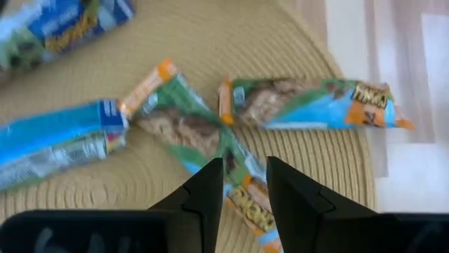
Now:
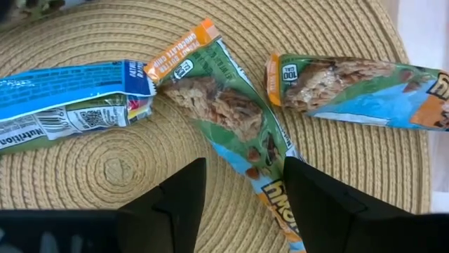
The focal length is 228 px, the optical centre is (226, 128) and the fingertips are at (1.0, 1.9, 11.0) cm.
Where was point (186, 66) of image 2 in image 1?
[152, 100]
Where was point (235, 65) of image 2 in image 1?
[192, 95]
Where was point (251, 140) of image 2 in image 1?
[213, 155]
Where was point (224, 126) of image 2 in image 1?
[190, 146]
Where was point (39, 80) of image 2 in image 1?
[27, 126]
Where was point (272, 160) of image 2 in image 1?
[231, 169]
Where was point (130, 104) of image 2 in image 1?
[107, 137]
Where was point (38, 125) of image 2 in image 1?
[29, 165]
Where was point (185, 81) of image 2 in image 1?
[153, 112]
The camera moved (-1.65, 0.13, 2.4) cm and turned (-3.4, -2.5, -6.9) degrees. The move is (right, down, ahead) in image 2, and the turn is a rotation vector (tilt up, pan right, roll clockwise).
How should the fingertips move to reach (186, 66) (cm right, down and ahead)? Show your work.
Match in image 1: (152, 100)
Lens distortion: small
With the camera's turn undone = (152, 100) rotated by (3.4, 2.5, 6.9) degrees = (167, 79)
Parallax in x = 167 - 186 = -19 px
Pixels from centre = 167 - 226 = -59 px
Depth = (focal length * move right - pixels from centre * move ahead) / parallax = (228 * (-1.65) - (-59) * 2.4) / (-19) = (-376.2 - (-141.6)) / (-19) = -234.6 / (-19) = 12.3 cm
Right of the camera = (x - centre x) * depth / focal length = (186 - 226) * 12.3 / 228 = -2.2 cm
Down from the camera = (y - centre y) * depth / focal length = (66 - 128) * 12.3 / 228 = -3.3 cm
From the fingertips = (right, down, depth) - fingertips = (-2.2, -3.3, 12.3) - (1.0, 1.9, 11.0) = (-3.2, -5.2, 1.3) cm
Between the fingers? no
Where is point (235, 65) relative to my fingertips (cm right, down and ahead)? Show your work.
Match in image 1: (192, 95)
Lens distortion: small
With the camera's turn undone = (192, 95) rotated by (3.4, 2.5, 6.9) degrees = (207, 78)
Parallax in x = 207 - 235 = -28 px
Pixels from centre = 207 - 226 = -19 px
Depth = (focal length * move right - pixels from centre * move ahead) / parallax = (228 * (-1.65) - (-19) * 2.4) / (-28) = (-376.2 - (-45.6)) / (-28) = -330.6 / (-28) = 11.8 cm
Right of the camera = (x - centre x) * depth / focal length = (235 - 226) * 11.8 / 228 = 0.5 cm
Down from the camera = (y - centre y) * depth / focal length = (65 - 128) * 11.8 / 228 = -3.3 cm
From the fingertips = (right, down, depth) - fingertips = (0.5, -3.3, 11.8) - (1.0, 1.9, 11.0) = (-0.5, -5.2, 0.8) cm
Between the fingers? no
